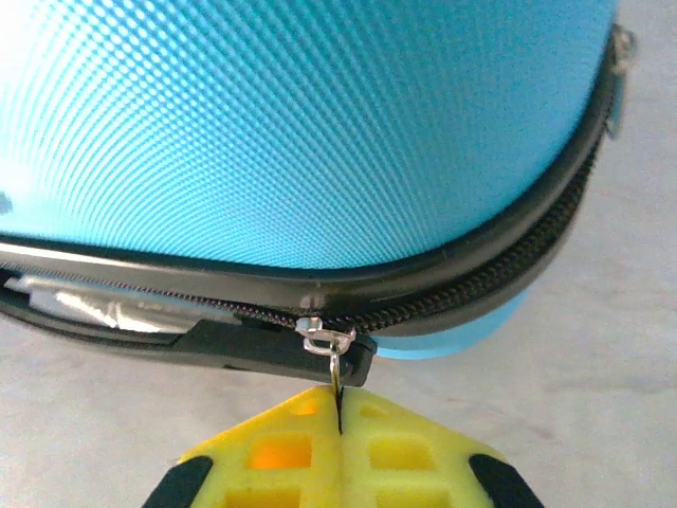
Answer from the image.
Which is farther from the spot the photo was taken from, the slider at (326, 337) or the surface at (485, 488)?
The slider at (326, 337) is further.
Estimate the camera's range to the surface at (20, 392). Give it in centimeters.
23.4 centimeters, roughly.
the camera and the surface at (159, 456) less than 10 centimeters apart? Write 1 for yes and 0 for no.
0
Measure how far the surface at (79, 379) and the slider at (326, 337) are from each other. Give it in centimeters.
Roughly 20.3 centimeters in a straight line.
